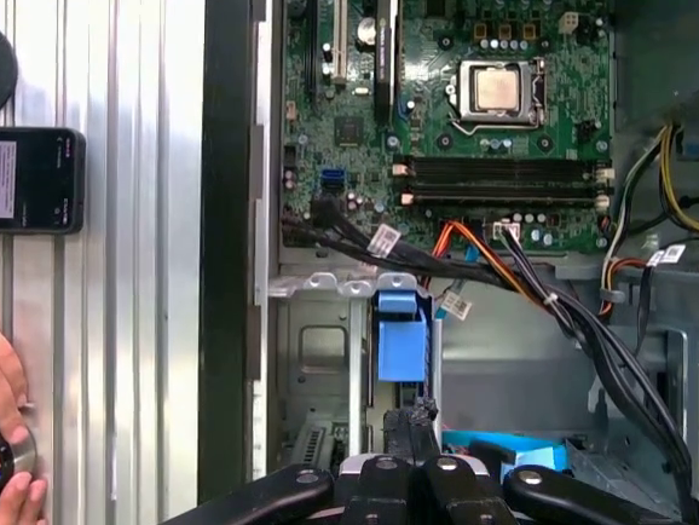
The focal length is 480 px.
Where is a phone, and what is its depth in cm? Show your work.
Pixel: (38, 163)
Endpoints: (38, 128), (38, 232)
Apparent size = 232 - 128 = 104 px
True size ≈ 7.8 cm
Depth = focal length * true size / apparent size = 480 * 7.8 / 104 = 36.0 cm
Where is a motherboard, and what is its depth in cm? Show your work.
Pixel: (446, 68)
Endpoints: (286, 100), (610, 100)
Apparent size = 610 - 286 = 324 px
True size ≈ 24.3 cm
Depth = focal length * true size / apparent size = 480 * 24.3 / 324 = 36.0 cm
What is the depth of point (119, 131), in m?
0.366
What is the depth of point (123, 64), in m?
0.367
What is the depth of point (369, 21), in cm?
34.9
